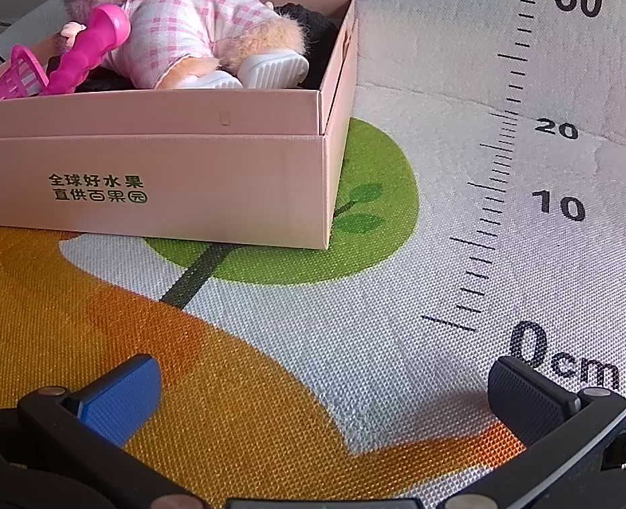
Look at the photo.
[request] Depth estimate for the point at x=82, y=350, please. In cm, please. Number only.
[reply] 16.5
[request] How far back from the doll at x=182, y=24 is the point at x=341, y=212 along the optical axis, in cm? Number only. If it isn't there, say "n/a".
[reply] 3.2
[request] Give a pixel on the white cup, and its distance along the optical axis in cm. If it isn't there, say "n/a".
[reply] n/a
